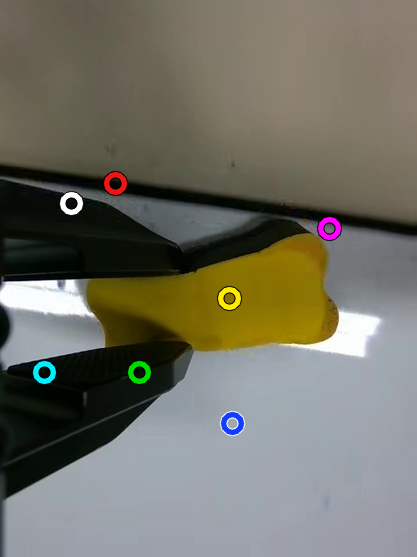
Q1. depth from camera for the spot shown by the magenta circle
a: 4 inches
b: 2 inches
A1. a

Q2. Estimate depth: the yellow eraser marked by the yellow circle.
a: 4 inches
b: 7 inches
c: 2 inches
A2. a

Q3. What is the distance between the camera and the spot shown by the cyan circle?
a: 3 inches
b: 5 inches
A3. a

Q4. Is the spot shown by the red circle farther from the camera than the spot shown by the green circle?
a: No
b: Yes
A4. b

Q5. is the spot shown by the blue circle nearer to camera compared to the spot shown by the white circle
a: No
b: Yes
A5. a

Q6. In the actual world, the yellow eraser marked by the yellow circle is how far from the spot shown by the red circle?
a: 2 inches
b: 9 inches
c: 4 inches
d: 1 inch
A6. a

